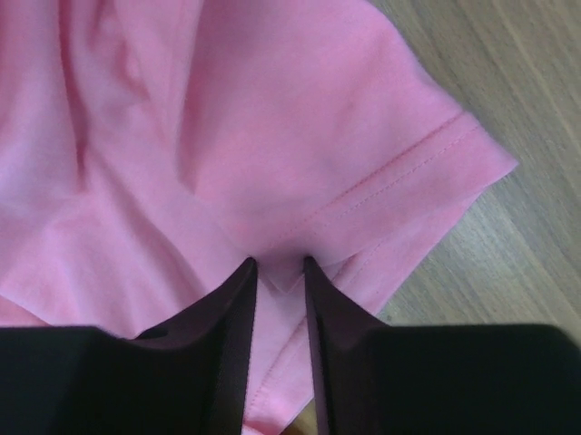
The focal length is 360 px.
- The spot at pixel (123,277) is how far from the camera, in cm? Answer in JSON.
- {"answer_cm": 15.7}
- Can you tell how far the spot at pixel (234,326) is from the camera, in cm? Answer in JSON.
- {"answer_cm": 9.5}
- How far would I have to move to get from the spot at pixel (234,326) to the spot at pixel (49,73) in a straight line, in cm? Answer in JSON.
- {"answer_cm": 10.6}
- What distance is there between the spot at pixel (191,229) and the spot at pixel (274,316), in cm? Answer in JSON.
- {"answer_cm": 5.2}
- Could you tell me how far apart the spot at pixel (8,231) and the spot at pixel (26,231) really are, in cm? Answer in JSON.
- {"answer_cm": 0.6}
- The spot at pixel (8,231): more than 6.9 cm from the lens or not? Answer in JSON.
- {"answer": true}
- Is the spot at pixel (191,229) in excess of 6 cm from the lens? Answer in JSON.
- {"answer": true}
- The spot at pixel (274,316) vs the spot at pixel (49,73): is the first one nearer the camera? Answer in JSON.
- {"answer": false}
